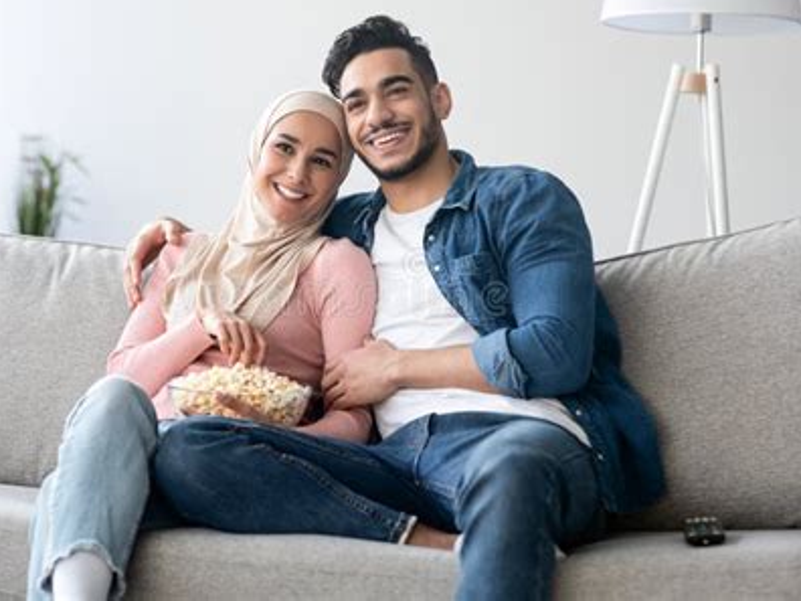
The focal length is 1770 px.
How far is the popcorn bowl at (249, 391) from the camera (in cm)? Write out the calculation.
Edge pixels: (167, 385), (310, 400)
Physical size parallel to the image plane ~ 21.9 cm
Size in pixels = sqrt((310 - 167)**2 + (400 - 385)**2) = 144 px
Distance = focal length * physical size / size in pixels = 1770 * 21.9 / 144 = 269.2 cm
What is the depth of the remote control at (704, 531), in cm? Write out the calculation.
Edge pixels: (683, 531), (725, 531)
Physical size parallel to the image plane ~ 5.7 cm
Size in pixels = 725 - 683 = 42 px
Distance = focal length * physical size / size in pixels = 1770 * 5.7 / 42 = 240.2 cm
